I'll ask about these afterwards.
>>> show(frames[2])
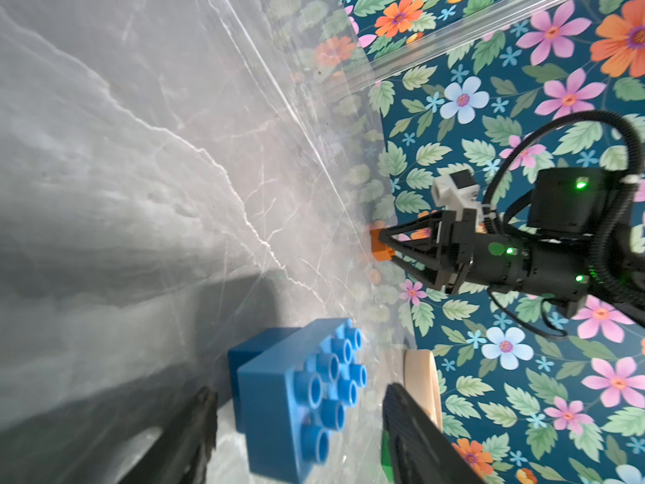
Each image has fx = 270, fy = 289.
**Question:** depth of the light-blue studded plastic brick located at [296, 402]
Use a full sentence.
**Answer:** The light-blue studded plastic brick located at [296, 402] sits 77 mm from the camera.

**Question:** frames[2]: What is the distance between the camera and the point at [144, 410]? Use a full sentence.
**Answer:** Along the camera's viewing axis, the point at [144, 410] is 76 mm out.

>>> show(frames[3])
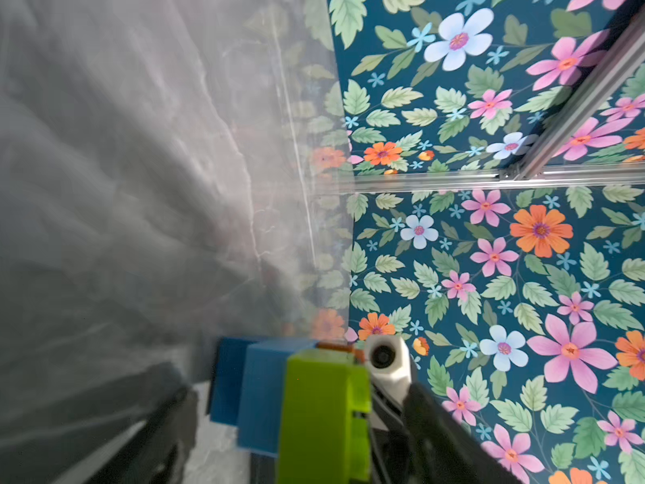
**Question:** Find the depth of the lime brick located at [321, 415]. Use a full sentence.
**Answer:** The camera sees the lime brick located at [321, 415] at a depth of 69 mm.

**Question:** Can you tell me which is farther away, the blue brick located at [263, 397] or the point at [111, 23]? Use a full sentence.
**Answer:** Of the blue brick located at [263, 397] and the point at [111, 23], the one sitting further away is the blue brick located at [263, 397].

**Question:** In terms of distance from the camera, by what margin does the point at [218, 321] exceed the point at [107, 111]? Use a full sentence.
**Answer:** From the viewpoint, the point at [218, 321] is farther than the point at [107, 111] by approximately 49 mm.

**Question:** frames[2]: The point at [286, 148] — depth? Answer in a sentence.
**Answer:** The distance from the camera to the point at [286, 148] comes out to 179 mm.

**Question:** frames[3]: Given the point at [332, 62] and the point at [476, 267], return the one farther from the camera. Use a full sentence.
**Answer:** Looking at the point at [332, 62] and the point at [476, 267], the one further back is the point at [476, 267].

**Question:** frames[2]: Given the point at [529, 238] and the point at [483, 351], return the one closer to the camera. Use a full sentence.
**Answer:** In the depth comparison of the point at [529, 238] and the point at [483, 351], the closer one is the point at [529, 238].

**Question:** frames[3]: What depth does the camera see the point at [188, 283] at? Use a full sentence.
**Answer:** The picture puts the point at [188, 283] at a depth of 96 mm.

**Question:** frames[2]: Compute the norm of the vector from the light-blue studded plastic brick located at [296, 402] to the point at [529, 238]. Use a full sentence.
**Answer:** Measured point to point, the light-blue studded plastic brick located at [296, 402] and the point at [529, 238] are 309 mm apart.

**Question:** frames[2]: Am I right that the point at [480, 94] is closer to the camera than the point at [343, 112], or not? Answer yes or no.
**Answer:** No.

